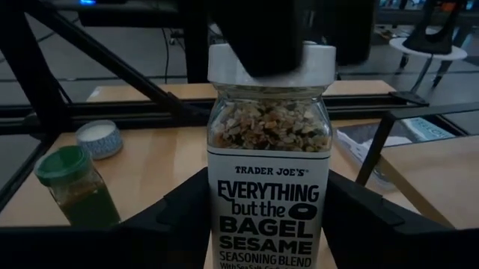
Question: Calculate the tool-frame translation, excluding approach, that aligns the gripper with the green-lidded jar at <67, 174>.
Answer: left by 167 mm, down by 54 mm

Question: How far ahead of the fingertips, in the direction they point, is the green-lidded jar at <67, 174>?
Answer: 94 mm

